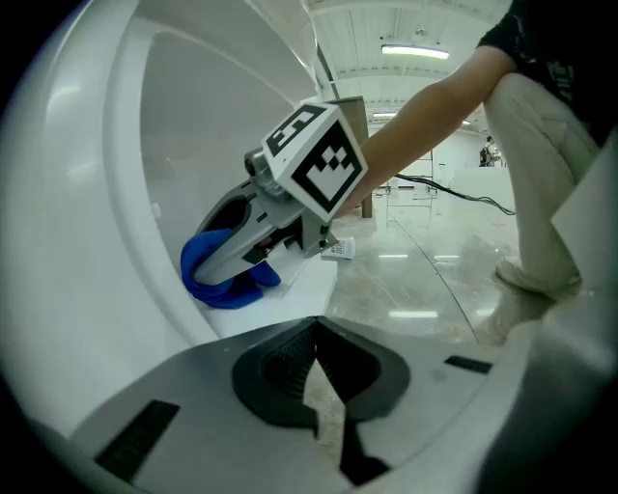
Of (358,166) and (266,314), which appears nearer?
(358,166)

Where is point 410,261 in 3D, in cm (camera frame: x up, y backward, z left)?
(-4.7, -36.9, -28.7)

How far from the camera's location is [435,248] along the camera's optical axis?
0.412m

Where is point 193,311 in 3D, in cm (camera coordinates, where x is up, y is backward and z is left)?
(-4.5, -7.9, 8.0)

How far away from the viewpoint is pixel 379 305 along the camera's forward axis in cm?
25.5

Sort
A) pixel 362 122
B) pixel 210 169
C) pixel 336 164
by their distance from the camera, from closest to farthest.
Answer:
pixel 336 164, pixel 210 169, pixel 362 122

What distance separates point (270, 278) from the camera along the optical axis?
0.665 feet

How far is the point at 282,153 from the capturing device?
8.2 centimetres

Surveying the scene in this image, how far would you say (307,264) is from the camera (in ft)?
0.952

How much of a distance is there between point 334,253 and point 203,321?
0.380 metres

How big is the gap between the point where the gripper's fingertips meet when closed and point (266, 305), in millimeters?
106

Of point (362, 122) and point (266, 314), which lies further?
point (362, 122)

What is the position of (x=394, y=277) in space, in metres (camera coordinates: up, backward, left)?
(-0.078, -0.323, -0.205)

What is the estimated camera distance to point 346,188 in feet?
0.351

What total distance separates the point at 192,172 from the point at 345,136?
26.5 cm

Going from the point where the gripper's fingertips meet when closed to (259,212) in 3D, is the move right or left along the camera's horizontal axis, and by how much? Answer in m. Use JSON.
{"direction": "left", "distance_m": 0.051}

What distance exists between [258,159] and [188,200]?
0.188m

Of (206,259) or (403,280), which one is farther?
(403,280)

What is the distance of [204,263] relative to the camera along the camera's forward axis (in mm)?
116

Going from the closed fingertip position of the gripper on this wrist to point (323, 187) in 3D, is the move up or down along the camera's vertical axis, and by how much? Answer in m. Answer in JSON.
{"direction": "up", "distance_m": 0.093}

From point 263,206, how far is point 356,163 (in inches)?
3.21

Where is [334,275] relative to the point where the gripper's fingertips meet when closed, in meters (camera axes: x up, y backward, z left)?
(-0.009, -0.187, -0.042)

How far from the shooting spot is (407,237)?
0.526 metres

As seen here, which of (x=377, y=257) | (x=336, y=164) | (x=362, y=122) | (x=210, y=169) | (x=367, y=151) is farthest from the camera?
(x=362, y=122)

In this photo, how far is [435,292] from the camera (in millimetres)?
246

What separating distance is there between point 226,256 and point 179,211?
0.180 metres
